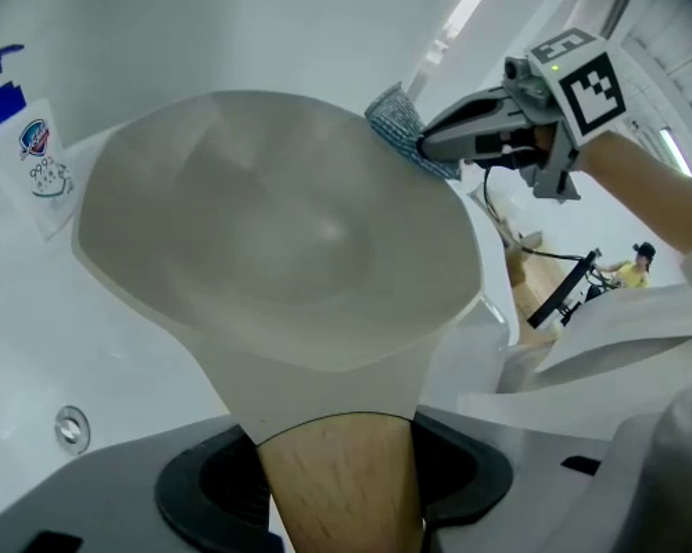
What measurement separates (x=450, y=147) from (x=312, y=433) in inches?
9.35

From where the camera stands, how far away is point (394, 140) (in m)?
0.190

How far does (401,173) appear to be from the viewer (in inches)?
9.02

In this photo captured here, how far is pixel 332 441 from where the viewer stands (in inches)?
2.60

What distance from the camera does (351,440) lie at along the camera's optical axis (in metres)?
0.068

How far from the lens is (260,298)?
0.530ft

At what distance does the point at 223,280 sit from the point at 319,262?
95mm

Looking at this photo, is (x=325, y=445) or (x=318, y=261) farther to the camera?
(x=318, y=261)

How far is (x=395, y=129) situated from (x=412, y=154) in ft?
0.099

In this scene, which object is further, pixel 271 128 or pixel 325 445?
pixel 271 128

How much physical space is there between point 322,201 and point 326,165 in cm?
4.7

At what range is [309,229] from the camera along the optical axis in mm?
234

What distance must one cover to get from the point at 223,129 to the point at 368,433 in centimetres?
30.1

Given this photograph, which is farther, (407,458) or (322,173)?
(322,173)

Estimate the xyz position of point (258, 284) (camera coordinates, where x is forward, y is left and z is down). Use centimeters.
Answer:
(17.1, 7.5, 0.6)

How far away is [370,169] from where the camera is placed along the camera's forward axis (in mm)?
241

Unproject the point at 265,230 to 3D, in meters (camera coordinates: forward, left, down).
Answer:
(0.208, 0.082, -0.049)

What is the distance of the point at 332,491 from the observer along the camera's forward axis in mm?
55

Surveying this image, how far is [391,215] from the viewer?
0.229 meters

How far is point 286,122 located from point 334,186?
0.104 m

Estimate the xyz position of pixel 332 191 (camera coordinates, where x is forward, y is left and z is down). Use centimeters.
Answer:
(24.9, 1.6, -10.3)
